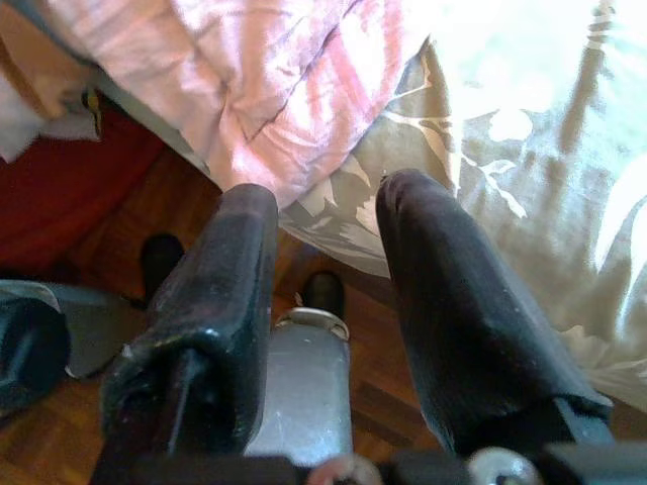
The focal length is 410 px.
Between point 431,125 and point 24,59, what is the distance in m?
0.222

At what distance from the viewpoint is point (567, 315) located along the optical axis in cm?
25.3

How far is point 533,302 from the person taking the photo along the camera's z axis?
6.3 cm

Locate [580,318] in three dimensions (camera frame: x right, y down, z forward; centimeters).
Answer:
(16.3, 5.1, 25.1)

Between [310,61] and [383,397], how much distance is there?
60.3 centimetres

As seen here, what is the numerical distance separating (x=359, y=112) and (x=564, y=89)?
0.109m

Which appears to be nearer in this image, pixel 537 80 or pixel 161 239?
pixel 537 80

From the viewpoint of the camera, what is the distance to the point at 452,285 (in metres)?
0.062

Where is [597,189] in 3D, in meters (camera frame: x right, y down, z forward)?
(0.150, -0.026, 0.216)

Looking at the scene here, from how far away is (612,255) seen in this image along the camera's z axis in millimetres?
223

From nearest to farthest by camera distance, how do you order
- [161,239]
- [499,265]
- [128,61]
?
1. [499,265]
2. [128,61]
3. [161,239]

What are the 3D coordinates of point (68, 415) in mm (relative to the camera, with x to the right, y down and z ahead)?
(-430, 302, 685)

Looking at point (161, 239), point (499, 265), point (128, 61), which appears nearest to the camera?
point (499, 265)

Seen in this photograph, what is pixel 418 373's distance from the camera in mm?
76

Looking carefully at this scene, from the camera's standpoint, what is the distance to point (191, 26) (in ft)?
0.638

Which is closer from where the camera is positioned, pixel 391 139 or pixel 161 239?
pixel 391 139

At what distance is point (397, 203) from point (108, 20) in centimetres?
19.2

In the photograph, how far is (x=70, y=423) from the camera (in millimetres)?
688

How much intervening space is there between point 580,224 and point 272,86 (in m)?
0.183

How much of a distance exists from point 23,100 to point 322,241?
8.08 inches

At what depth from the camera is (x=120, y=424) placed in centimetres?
6.5

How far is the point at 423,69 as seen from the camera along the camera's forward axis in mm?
211
